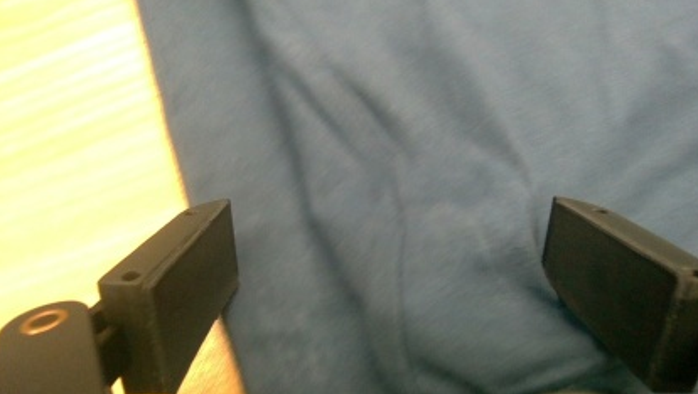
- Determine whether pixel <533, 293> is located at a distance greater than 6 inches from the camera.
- No.
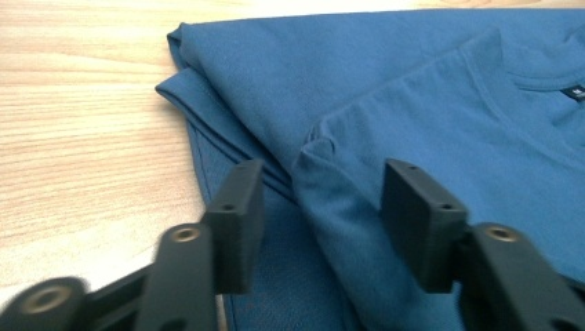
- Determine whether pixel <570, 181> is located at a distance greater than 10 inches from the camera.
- No.
